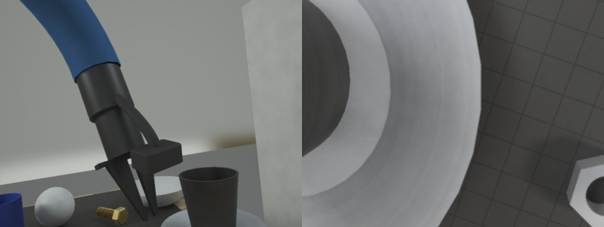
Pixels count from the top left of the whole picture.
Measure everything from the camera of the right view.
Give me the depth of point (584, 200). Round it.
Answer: 4 in.
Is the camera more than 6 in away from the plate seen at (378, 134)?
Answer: No.
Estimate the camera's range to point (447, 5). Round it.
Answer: 4 in.
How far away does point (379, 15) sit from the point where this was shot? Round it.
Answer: 4 in.
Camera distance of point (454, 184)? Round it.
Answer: 4 in.
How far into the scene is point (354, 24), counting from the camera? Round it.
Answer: 5 in.
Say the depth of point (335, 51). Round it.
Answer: 4 in.
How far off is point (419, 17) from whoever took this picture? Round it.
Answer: 4 in.
